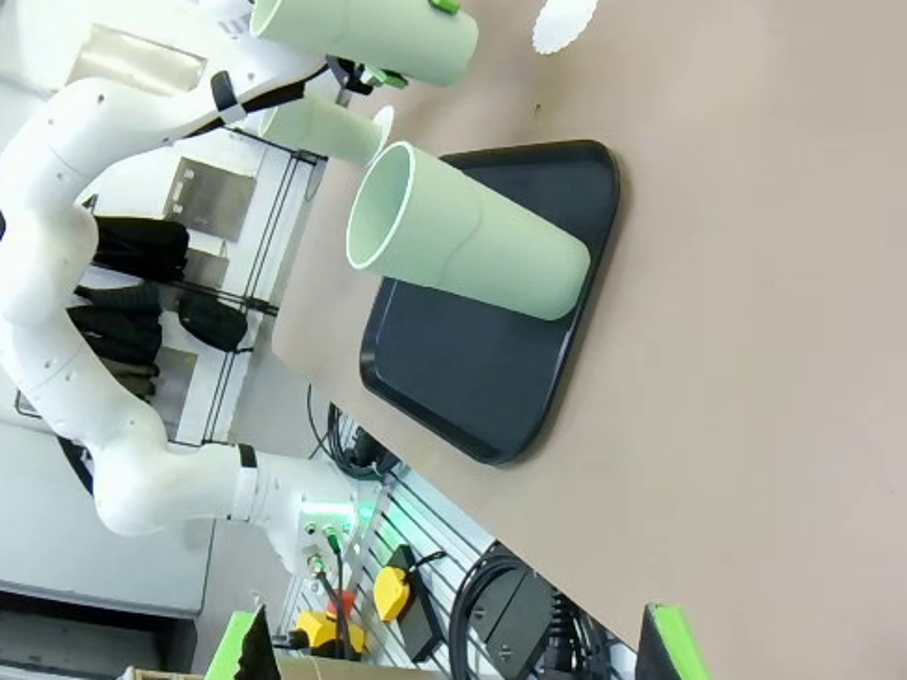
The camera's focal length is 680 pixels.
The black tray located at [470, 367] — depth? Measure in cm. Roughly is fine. It's roughly 58 centimeters from the lens.
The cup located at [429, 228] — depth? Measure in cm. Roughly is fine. It's roughly 39 centimeters from the lens.
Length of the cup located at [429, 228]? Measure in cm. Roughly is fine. It comes to about 17 centimeters.
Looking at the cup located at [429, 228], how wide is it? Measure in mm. Just about 73 millimeters.
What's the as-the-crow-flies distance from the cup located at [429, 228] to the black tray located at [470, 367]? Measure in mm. Roughly 202 millimeters.
